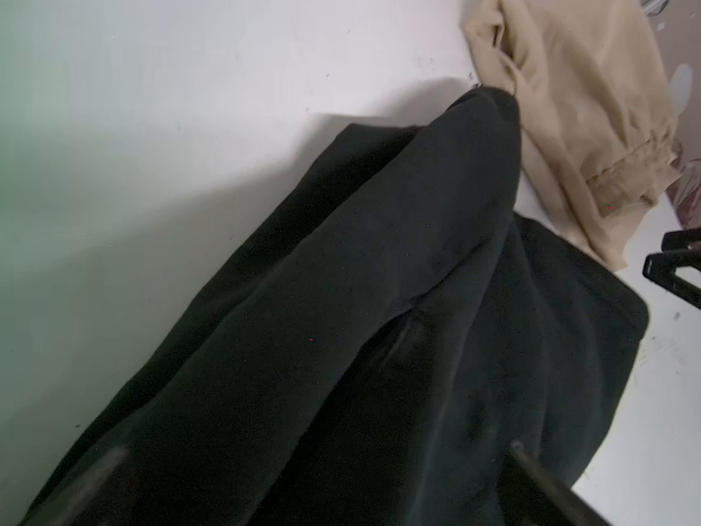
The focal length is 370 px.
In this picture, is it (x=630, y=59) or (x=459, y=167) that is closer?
(x=459, y=167)

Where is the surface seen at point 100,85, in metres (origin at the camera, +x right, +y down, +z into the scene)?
(-0.139, -0.092, 0.193)

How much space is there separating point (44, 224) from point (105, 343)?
6.1 cm

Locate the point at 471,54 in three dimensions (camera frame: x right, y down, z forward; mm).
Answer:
(123, -202, 398)

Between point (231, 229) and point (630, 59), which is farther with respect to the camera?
point (630, 59)

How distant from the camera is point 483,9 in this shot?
1.270 ft

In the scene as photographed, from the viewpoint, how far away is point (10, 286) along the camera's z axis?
15.3 cm

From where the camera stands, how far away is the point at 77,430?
0.509 feet

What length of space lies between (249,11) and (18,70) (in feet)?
0.50

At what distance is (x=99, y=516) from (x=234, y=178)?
177 millimetres

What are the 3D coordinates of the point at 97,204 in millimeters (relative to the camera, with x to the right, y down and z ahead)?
(-130, -28, 179)

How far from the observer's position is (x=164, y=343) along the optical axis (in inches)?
6.89

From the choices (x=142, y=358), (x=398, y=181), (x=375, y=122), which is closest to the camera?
(x=142, y=358)

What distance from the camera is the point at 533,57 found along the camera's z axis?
39.4cm

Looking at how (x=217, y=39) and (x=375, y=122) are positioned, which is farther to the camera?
(x=375, y=122)

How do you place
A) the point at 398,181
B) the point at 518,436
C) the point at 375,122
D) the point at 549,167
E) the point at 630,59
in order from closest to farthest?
1. the point at 398,181
2. the point at 518,436
3. the point at 375,122
4. the point at 549,167
5. the point at 630,59

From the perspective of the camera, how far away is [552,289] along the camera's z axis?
0.984 ft

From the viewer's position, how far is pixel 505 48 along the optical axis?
0.40 m

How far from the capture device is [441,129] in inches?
9.49

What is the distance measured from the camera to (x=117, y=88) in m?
0.20

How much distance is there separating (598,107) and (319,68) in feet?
1.04

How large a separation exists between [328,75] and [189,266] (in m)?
0.18

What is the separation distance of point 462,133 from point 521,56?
21.4 cm
